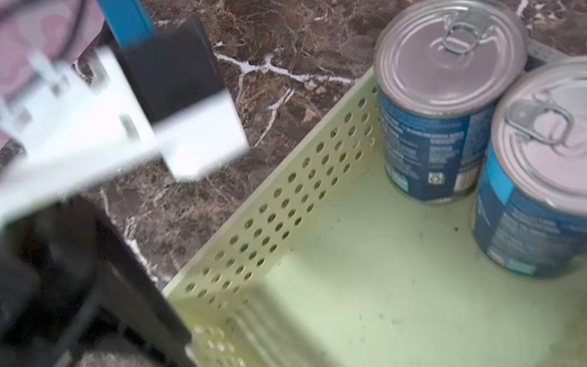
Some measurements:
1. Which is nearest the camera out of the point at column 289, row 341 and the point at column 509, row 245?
The point at column 509, row 245
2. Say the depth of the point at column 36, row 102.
~12.9 cm
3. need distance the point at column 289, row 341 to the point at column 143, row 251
~18.0 cm
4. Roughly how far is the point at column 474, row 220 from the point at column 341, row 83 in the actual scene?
~18.7 cm
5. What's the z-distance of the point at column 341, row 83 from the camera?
~39.5 cm
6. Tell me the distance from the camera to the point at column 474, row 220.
~28.5 cm
